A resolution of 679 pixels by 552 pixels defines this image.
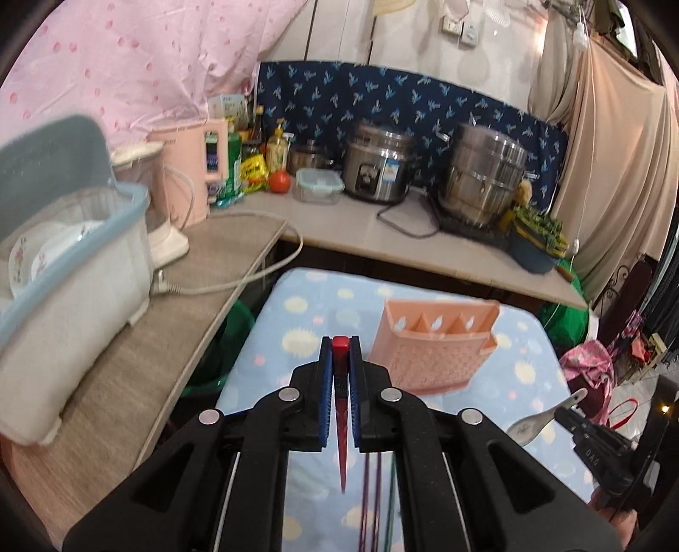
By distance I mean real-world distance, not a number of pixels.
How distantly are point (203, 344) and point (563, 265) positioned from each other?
126.4 centimetres

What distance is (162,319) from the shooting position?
0.33 meters

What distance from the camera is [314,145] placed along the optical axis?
98.6cm

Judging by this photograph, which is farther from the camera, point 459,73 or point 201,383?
point 459,73

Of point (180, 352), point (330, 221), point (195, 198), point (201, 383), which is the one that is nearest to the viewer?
point (180, 352)

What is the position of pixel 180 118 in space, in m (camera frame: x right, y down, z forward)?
(-0.482, -0.473, 0.572)

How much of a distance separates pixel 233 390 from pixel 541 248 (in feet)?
2.90

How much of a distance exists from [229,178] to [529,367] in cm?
90.1

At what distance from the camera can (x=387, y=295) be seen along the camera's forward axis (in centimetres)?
56.6

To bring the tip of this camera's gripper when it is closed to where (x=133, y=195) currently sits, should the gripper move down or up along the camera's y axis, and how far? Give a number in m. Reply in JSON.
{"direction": "up", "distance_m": 0.143}

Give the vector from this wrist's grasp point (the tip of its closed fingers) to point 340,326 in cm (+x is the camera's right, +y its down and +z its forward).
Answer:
(0.0, 5.9, 34.5)

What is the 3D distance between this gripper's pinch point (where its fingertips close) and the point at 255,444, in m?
0.08

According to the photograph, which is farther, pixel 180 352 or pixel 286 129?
pixel 286 129

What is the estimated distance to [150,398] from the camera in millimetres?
230

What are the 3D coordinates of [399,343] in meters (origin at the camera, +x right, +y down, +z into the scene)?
(0.070, 0.080, 0.296)

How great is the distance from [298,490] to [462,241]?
0.81 m

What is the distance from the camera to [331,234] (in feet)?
2.20

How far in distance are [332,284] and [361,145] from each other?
0.51 meters

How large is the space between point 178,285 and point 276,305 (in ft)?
0.63

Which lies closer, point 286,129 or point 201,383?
point 201,383

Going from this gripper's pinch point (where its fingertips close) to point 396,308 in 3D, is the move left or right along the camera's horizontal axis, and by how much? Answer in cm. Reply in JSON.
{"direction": "right", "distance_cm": 7.4}

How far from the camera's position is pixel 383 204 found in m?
0.90

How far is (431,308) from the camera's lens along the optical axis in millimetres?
347

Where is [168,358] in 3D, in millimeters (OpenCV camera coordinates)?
(-232, 111, 283)

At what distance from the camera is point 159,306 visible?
34.7 cm

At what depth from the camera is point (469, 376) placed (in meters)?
0.37

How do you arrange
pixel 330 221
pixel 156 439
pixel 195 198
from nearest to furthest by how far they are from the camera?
pixel 156 439
pixel 195 198
pixel 330 221
